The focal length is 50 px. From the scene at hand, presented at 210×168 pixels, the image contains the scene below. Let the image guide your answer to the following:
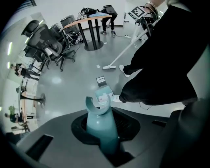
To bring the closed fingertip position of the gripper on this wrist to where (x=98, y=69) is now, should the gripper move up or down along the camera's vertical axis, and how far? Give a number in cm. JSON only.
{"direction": "up", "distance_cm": 33.7}

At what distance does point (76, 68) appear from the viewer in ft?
3.351

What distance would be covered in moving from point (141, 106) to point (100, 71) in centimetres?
99.5

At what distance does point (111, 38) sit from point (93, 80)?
64.62 inches

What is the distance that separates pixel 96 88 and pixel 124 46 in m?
1.361

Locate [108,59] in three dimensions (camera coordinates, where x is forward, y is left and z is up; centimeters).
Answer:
(103.4, -8.1, 54.0)

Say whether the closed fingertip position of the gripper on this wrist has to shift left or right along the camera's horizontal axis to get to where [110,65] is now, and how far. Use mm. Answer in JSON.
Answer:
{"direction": "right", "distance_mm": 78}

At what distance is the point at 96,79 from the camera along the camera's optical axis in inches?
35.66

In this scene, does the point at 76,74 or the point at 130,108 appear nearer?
the point at 130,108

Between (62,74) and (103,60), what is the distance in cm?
106.0

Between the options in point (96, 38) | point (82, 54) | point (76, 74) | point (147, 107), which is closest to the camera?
point (147, 107)

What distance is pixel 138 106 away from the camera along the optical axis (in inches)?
28.01

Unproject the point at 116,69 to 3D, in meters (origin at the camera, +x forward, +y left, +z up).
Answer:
(0.942, -0.233, 0.272)

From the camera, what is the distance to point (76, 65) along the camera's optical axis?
104.7 cm

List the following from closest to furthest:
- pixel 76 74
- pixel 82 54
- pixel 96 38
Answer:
pixel 76 74, pixel 82 54, pixel 96 38

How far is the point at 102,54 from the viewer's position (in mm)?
1091

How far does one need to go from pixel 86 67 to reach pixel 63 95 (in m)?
0.772

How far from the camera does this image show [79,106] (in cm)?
77.4

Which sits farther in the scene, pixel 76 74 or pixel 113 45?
pixel 113 45

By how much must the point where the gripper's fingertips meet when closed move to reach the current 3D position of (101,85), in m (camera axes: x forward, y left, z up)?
(0.755, 0.065, 0.019)

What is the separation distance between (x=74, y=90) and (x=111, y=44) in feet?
5.081

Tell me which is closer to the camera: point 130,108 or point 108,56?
point 130,108

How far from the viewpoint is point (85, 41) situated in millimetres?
1132

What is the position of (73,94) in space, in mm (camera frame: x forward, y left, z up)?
(844, 601, -208)

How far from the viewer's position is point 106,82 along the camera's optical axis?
34.46 inches

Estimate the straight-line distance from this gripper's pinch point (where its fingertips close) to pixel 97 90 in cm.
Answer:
68.8

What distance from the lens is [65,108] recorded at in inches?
30.20
